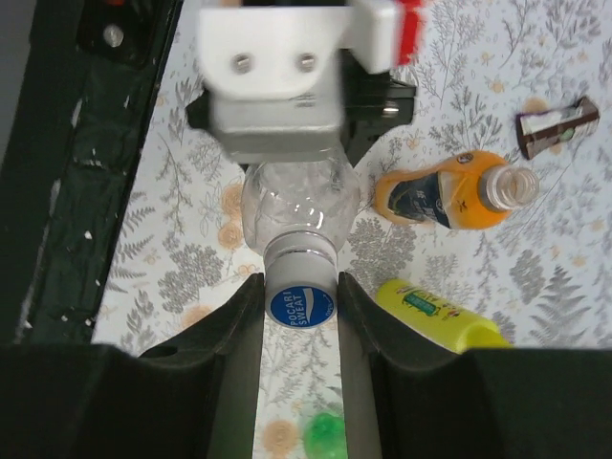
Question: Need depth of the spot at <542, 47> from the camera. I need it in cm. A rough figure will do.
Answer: The spot at <542, 47> sits about 50 centimetres away.

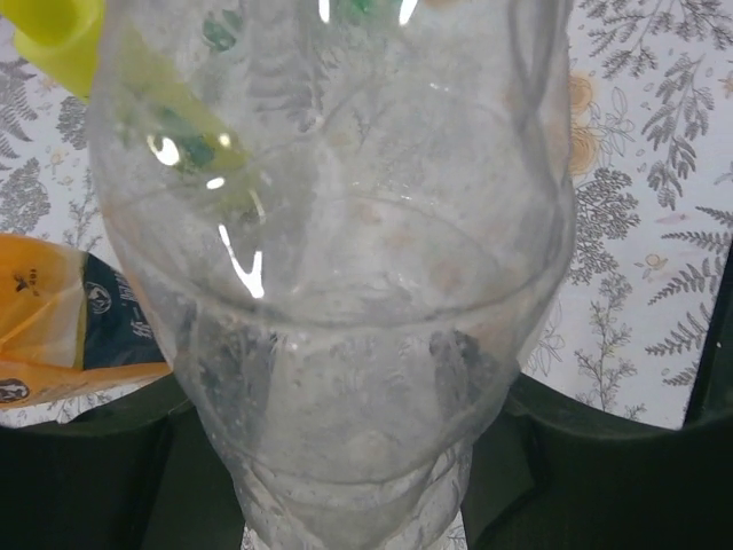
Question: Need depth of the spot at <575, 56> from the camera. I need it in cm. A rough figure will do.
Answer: The spot at <575, 56> sits about 31 centimetres away.

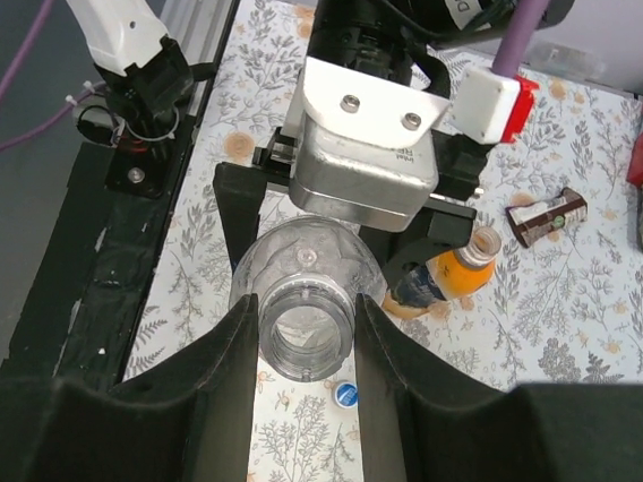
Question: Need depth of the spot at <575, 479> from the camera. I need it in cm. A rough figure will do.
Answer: The spot at <575, 479> sits about 3 centimetres away.

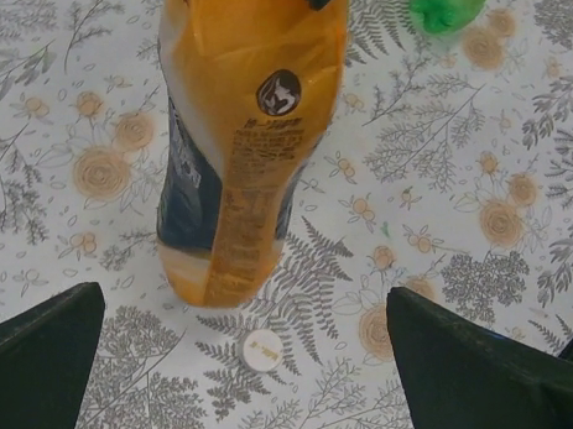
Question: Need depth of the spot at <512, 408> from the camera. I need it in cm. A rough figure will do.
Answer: The spot at <512, 408> sits about 8 centimetres away.

